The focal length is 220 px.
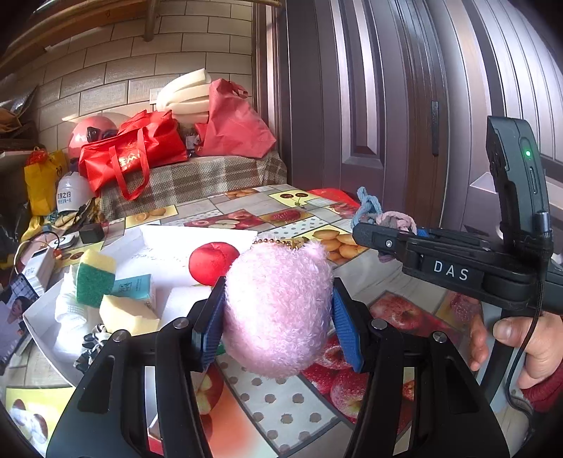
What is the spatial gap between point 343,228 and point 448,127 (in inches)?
14.84

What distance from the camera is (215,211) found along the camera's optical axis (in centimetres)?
55.2

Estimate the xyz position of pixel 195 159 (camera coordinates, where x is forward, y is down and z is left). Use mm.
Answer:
(745, -269, 315)

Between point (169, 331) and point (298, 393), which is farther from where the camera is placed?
point (298, 393)

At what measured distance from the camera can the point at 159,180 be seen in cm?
65.2

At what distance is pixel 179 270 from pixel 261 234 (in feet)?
0.567

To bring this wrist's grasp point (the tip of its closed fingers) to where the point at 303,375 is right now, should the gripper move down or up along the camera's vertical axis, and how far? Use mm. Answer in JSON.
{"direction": "down", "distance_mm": 85}

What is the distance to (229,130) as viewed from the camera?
708 millimetres

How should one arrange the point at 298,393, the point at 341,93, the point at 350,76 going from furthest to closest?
the point at 341,93, the point at 350,76, the point at 298,393

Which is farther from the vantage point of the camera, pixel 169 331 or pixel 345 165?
pixel 345 165

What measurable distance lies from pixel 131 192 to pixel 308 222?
58.4cm

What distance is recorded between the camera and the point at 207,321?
7.5 centimetres

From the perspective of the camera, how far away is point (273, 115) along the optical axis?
2.840 feet

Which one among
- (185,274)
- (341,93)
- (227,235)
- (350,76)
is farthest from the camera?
(341,93)

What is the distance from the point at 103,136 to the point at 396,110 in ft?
3.455

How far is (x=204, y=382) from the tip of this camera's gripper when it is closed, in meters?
0.111

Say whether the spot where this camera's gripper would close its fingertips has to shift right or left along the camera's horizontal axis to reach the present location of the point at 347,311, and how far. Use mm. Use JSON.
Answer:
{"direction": "right", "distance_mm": 29}

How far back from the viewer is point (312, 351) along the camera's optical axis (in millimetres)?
90

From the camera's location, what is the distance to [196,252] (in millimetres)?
249

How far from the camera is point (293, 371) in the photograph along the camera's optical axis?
87mm

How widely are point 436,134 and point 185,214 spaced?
675 millimetres

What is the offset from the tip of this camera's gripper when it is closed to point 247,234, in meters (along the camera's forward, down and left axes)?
(0.197, -0.029, 0.048)

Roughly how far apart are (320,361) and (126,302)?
19.2 cm

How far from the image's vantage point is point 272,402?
128 mm

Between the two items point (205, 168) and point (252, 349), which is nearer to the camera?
point (252, 349)

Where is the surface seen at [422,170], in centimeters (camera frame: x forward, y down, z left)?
(45.2, -15.5, -36.8)

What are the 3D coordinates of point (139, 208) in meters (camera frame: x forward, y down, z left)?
(0.640, -0.080, 0.485)
